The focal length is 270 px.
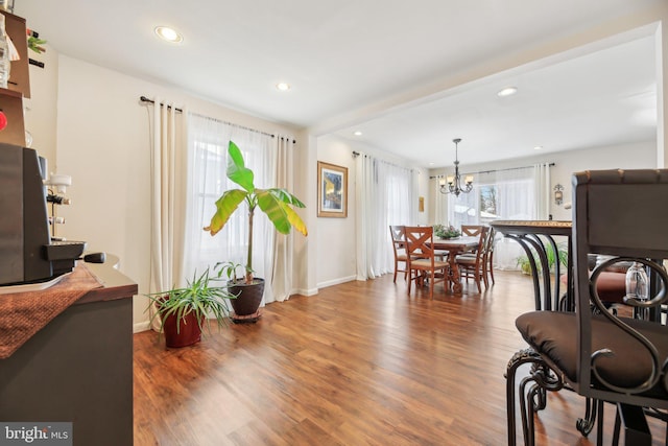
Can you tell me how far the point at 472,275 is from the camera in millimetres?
5090

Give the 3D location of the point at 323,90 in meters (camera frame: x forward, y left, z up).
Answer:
(2.77, 0.11, 1.37)

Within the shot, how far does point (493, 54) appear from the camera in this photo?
2148 millimetres

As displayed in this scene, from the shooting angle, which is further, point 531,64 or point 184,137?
point 184,137

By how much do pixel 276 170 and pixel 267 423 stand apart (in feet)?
9.26

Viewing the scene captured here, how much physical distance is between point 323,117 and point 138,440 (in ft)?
11.1

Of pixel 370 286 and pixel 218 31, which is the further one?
pixel 370 286

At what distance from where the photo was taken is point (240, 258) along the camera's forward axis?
3.17 meters

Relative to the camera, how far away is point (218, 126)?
3.04 m

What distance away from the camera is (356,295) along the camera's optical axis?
3.81m

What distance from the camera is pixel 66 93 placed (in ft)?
7.14

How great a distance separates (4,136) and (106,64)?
186cm

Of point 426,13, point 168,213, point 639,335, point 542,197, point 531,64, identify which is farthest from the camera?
point 542,197

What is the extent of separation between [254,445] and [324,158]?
3.74m

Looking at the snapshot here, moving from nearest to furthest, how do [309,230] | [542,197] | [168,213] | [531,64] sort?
[531,64] → [168,213] → [309,230] → [542,197]

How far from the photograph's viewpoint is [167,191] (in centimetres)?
261

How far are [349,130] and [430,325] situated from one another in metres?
3.04

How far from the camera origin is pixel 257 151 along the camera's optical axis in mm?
3377

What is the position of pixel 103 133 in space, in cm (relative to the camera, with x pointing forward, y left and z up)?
(235, 201, 79)

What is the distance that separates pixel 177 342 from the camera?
2.17 metres

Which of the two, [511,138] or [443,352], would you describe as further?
[511,138]

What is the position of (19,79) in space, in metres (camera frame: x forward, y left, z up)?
(1.07, 1.26, 0.57)

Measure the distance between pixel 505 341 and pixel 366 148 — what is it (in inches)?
148
